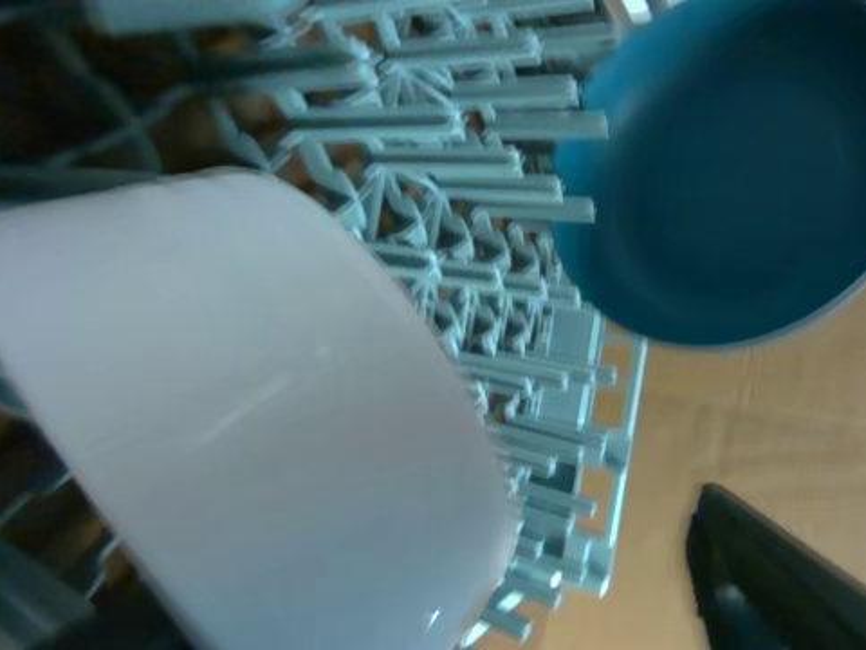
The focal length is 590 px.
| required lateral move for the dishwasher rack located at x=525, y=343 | right |
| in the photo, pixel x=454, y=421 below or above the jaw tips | above |
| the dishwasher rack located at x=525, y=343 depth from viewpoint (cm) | 48.7 |
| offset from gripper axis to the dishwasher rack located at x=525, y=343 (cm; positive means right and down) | (3.2, 14.7) |
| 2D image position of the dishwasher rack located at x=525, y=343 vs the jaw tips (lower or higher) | higher |
